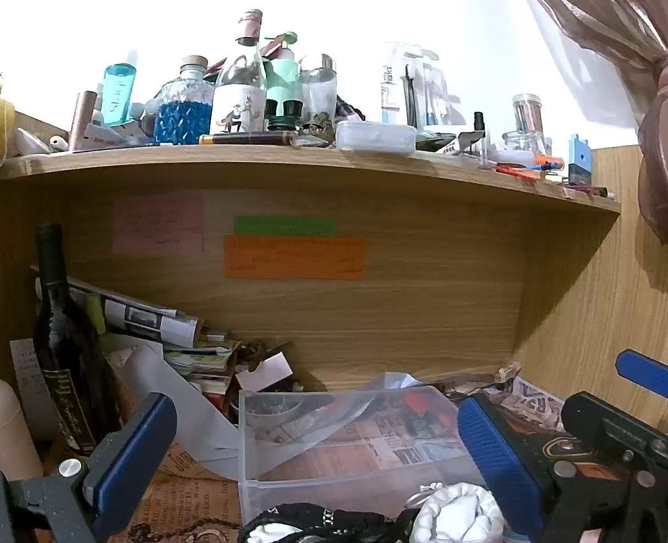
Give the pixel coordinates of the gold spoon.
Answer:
Not found.
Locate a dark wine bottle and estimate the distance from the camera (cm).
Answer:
(64, 363), 22.5cm
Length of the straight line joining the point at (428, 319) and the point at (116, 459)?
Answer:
About 53.0cm.
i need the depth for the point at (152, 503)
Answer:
About 24.8cm.
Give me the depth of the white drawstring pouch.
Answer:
About 20.0cm.
